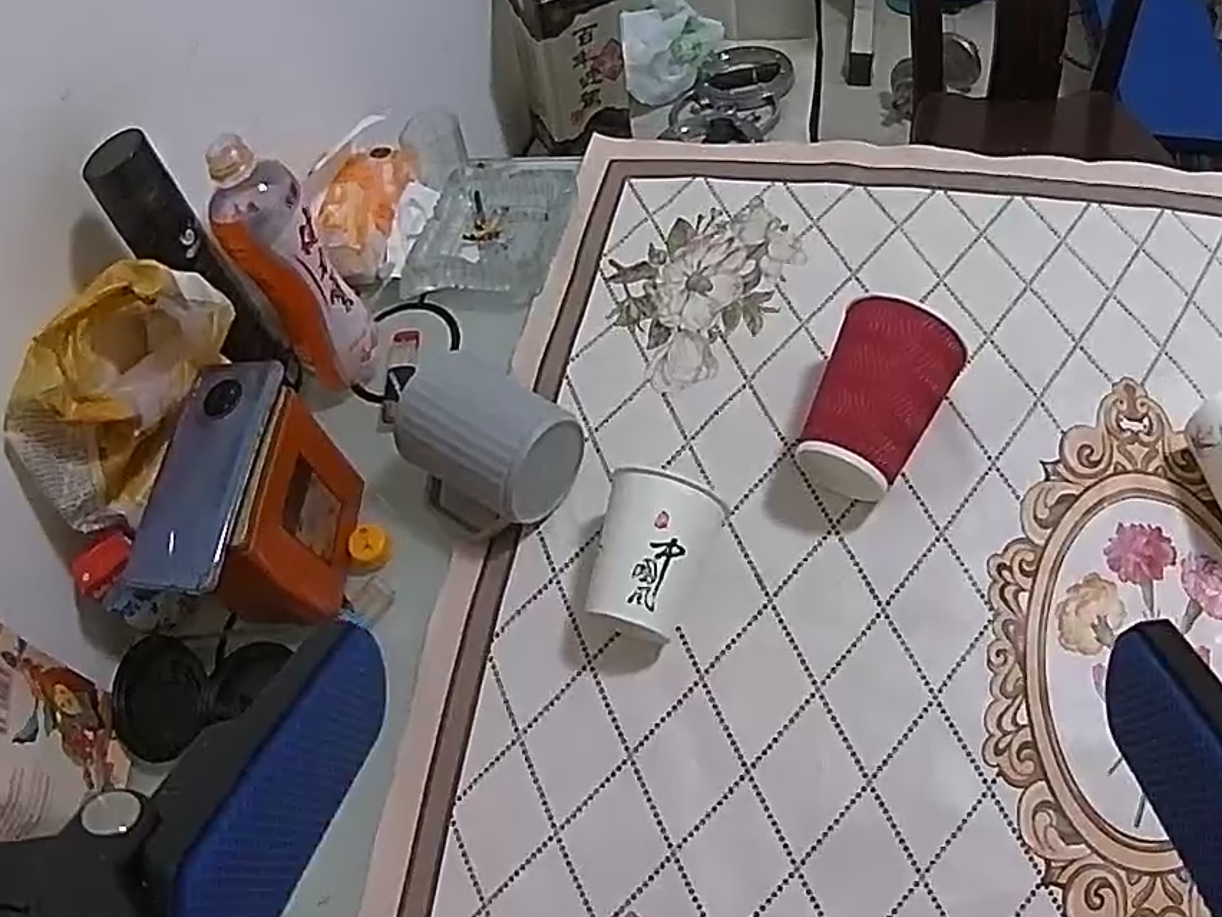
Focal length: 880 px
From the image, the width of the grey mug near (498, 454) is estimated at 11.9 cm.
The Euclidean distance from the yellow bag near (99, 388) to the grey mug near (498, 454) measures 26.0 cm.
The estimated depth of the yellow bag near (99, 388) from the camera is 43.3 cm.
